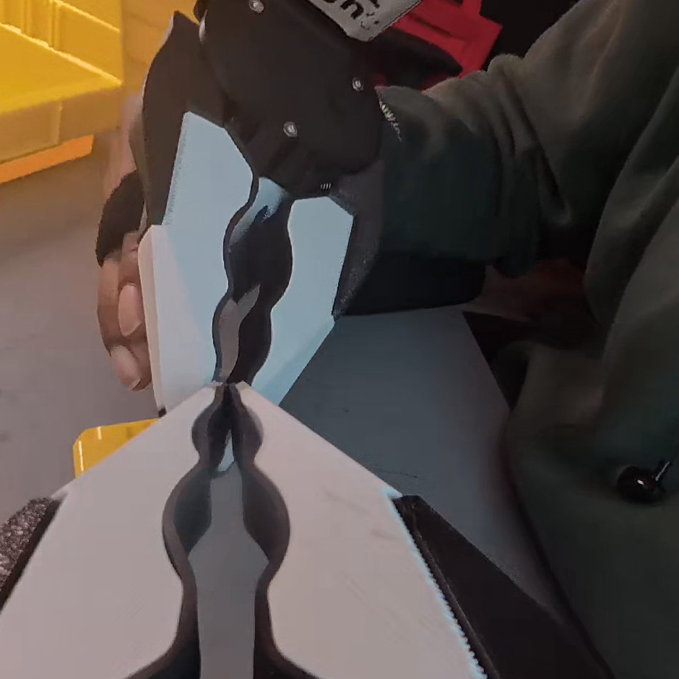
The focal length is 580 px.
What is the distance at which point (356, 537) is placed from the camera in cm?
8.7

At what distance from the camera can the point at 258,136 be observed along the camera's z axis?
0.201m

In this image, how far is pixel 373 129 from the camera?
22.8 cm

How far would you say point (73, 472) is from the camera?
8.12 inches

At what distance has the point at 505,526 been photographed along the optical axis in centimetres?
27.1

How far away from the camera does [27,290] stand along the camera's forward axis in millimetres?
281

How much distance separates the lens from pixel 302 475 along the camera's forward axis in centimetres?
10.0
